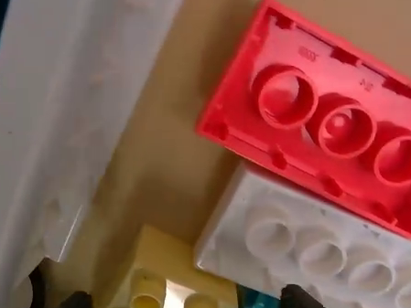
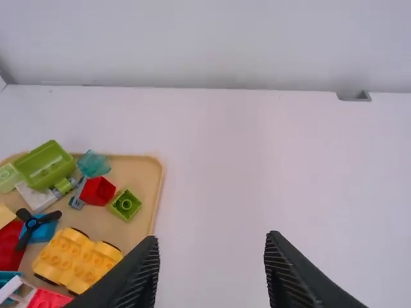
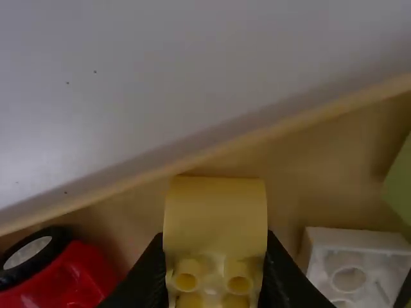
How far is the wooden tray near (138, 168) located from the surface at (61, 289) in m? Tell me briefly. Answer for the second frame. Around 0.183 meters.
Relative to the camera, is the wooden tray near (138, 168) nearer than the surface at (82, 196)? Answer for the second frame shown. no
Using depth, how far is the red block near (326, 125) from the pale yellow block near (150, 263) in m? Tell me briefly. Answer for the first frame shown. Around 0.058 meters.
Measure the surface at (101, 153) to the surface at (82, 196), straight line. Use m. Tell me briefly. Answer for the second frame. The distance is about 0.100 meters.
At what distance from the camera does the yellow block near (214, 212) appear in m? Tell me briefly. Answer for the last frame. It's about 0.075 meters away.
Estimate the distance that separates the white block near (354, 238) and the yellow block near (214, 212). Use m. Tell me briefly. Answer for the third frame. Estimated: 0.053 meters.
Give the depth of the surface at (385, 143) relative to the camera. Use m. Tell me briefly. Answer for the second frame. Close to 0.429 meters.
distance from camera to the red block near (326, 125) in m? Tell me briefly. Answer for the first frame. Its depth is about 0.088 meters.
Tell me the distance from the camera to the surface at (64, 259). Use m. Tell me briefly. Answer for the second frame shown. It's roughly 0.283 meters from the lens.
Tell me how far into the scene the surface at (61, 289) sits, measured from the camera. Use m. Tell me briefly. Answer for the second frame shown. Maybe 0.286 meters.
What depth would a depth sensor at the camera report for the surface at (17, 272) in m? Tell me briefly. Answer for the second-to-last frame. I'd estimate 0.289 meters.
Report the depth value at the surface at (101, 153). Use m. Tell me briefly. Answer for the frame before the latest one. Looks like 0.421 meters.
